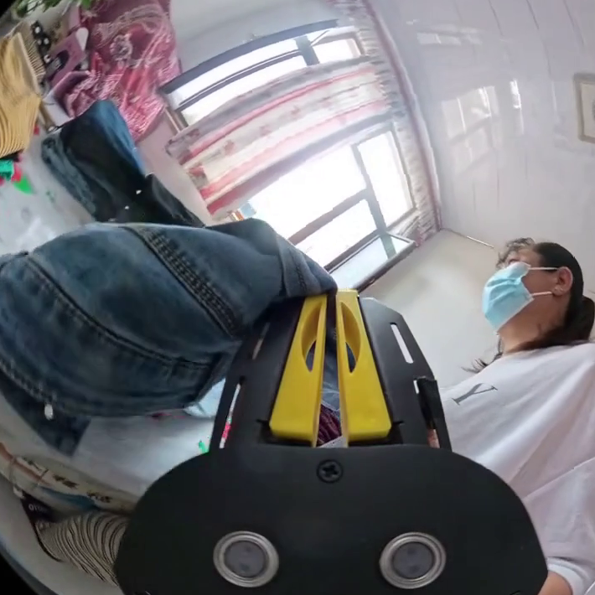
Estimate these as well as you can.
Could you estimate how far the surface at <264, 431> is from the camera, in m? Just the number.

0.06

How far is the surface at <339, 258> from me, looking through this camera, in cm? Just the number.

321

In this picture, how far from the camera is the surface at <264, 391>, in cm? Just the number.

7

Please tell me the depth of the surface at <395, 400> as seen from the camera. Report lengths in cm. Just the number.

7

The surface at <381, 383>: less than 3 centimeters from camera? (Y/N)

N

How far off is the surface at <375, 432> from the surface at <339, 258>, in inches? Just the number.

128

